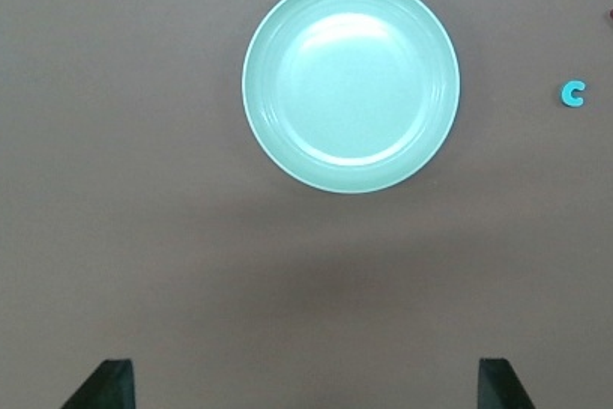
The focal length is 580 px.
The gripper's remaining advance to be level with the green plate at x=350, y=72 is 15.5 inches.
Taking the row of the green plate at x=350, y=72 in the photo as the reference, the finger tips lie below it.
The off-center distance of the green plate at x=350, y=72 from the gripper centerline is 0.6 inches to the right.
